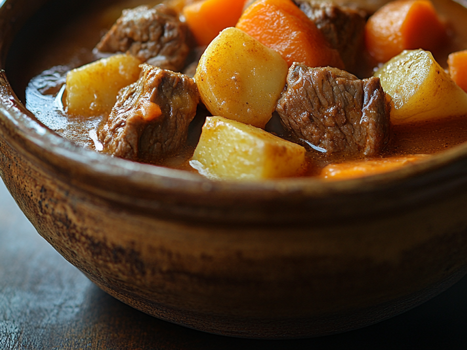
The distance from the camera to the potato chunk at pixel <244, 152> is 27 centimeters.
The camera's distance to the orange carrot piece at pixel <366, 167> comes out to 28 centimeters.
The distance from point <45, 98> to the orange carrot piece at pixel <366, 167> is 11 centimeters.
